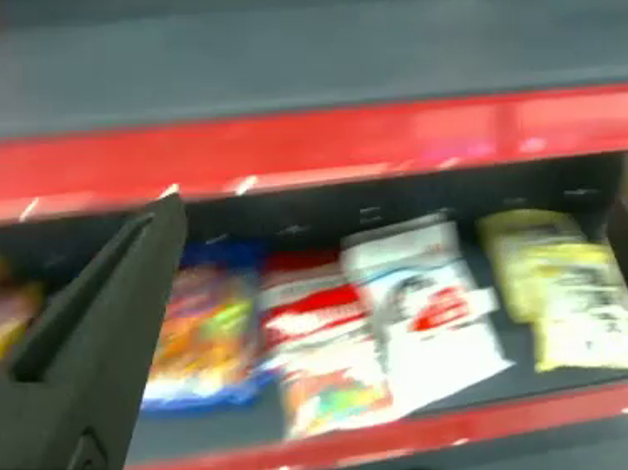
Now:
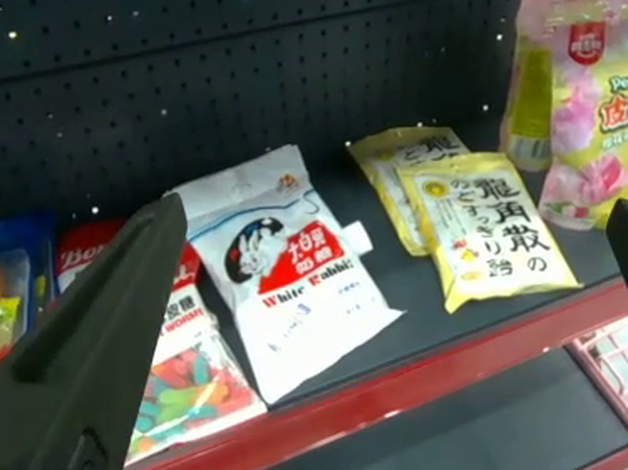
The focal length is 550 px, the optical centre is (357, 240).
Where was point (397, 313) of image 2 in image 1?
[509, 363]
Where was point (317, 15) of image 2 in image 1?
hidden
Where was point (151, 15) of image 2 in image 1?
hidden
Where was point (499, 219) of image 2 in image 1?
[594, 305]
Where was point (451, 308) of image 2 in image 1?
[541, 370]
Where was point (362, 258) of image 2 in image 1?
[489, 316]
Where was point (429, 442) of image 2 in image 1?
[501, 463]
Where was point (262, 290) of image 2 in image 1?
[409, 330]
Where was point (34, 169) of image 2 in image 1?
[258, 212]
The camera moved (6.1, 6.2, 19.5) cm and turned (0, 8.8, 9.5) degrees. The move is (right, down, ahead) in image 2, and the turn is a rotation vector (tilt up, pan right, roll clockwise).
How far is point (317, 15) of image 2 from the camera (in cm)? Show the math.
Same point in image 1: hidden, so can't triangulate
Depth by eye ≈ 54.9 cm
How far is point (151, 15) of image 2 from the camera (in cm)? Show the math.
Same point in image 1: hidden, so can't triangulate
Depth by eye ≈ 48.8 cm
